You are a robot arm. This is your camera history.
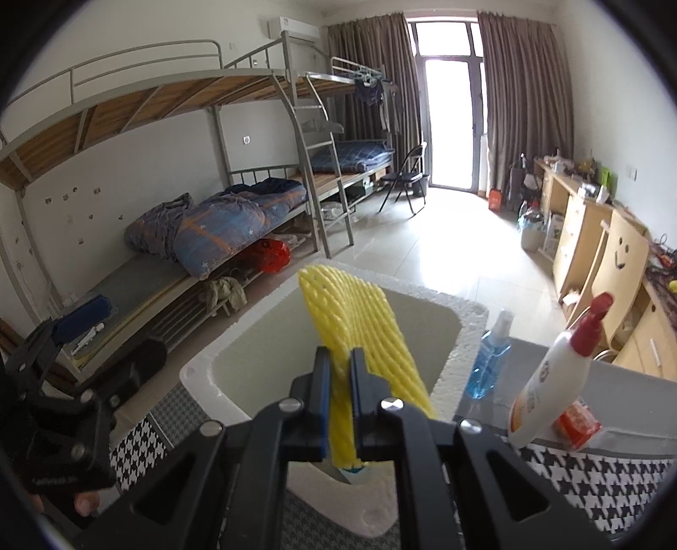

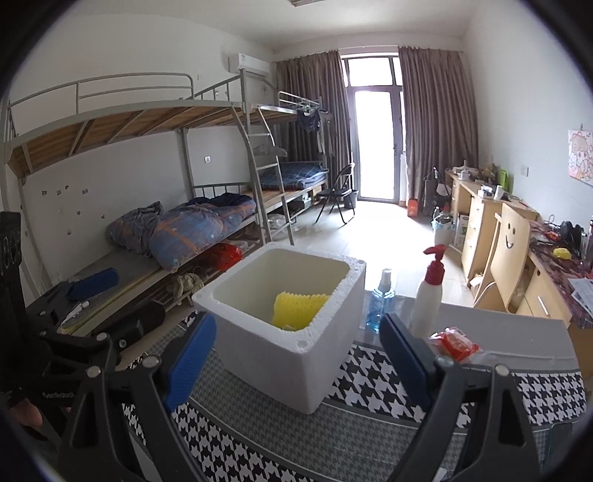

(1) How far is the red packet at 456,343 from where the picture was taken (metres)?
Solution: 0.29 m.
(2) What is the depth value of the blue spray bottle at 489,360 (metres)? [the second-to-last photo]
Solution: 0.23 m.
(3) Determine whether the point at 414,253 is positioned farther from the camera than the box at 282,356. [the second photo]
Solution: Yes.
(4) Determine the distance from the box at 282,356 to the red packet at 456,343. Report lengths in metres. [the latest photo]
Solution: 0.30 m.
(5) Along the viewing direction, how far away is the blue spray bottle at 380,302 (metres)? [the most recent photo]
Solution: 0.35 m.
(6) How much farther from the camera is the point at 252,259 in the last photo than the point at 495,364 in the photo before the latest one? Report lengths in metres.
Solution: 0.10 m.
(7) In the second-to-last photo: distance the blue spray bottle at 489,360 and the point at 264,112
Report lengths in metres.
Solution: 3.04 m.
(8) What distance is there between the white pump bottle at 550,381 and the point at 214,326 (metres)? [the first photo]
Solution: 1.66 m.
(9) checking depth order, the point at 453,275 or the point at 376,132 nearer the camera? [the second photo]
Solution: The point at 453,275.
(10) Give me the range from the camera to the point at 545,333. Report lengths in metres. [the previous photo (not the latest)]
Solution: 1.15 m.
